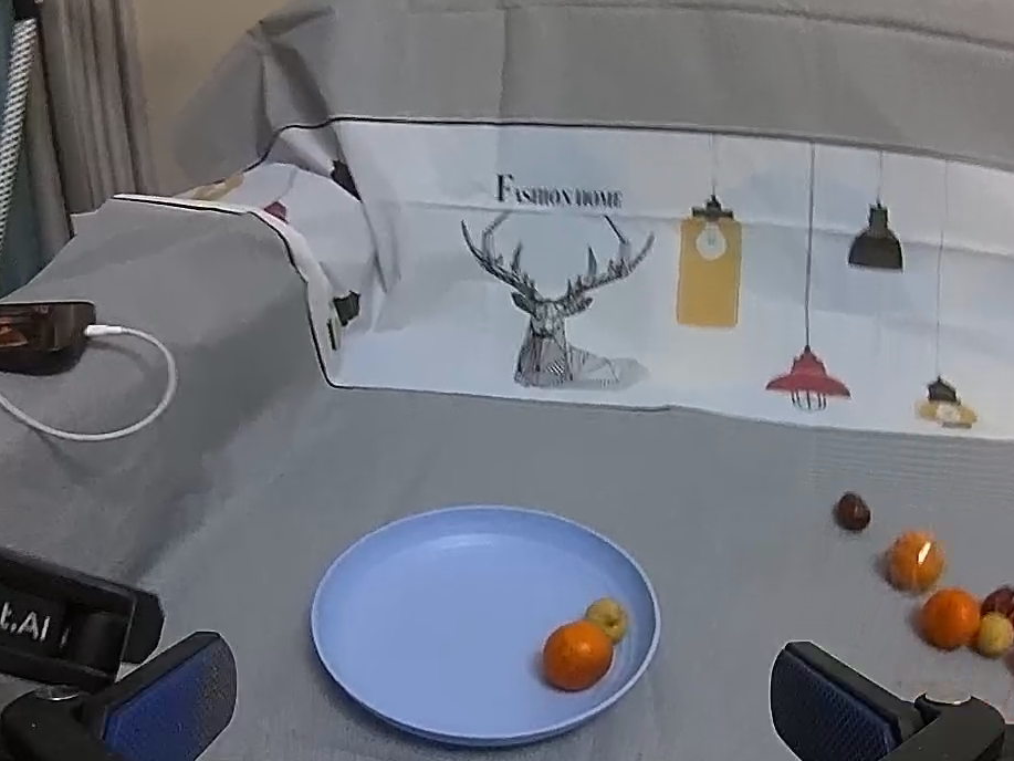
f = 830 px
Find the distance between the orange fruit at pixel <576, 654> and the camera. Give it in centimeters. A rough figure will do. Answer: Roughly 43 cm.
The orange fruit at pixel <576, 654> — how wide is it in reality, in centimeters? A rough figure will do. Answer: Best guess: 4 cm.
